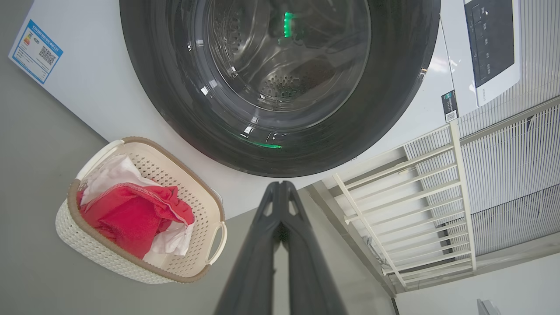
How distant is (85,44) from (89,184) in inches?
9.86

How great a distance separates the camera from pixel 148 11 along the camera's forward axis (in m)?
0.301

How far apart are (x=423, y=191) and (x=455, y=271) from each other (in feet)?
4.222

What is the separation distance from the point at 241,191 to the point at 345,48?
1.324ft

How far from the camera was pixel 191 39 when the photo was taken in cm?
36.3

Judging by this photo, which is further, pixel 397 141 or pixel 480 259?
pixel 480 259

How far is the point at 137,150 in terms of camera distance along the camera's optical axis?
438mm

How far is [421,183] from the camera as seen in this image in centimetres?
164.3

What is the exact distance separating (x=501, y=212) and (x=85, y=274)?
9.013 feet

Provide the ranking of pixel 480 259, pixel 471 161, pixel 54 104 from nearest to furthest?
1. pixel 54 104
2. pixel 471 161
3. pixel 480 259

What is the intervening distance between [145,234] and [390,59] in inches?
21.09

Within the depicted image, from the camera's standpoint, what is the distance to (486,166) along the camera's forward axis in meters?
1.559

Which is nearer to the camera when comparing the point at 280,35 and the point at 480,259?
the point at 280,35

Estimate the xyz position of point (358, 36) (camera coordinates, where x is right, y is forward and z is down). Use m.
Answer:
(0.128, 0.344, -0.189)

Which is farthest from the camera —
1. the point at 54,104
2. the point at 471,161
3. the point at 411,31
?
the point at 471,161

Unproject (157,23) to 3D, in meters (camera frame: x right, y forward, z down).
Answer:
(-0.186, 0.314, -0.196)

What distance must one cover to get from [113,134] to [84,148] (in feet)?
0.212

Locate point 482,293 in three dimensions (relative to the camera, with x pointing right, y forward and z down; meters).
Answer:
(1.918, 1.911, 1.341)

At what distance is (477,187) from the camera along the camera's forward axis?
1.677m

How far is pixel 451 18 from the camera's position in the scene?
31.9 cm

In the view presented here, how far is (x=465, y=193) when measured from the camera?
165.3 cm

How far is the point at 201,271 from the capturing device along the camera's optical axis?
16.07 inches

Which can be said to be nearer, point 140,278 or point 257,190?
point 140,278
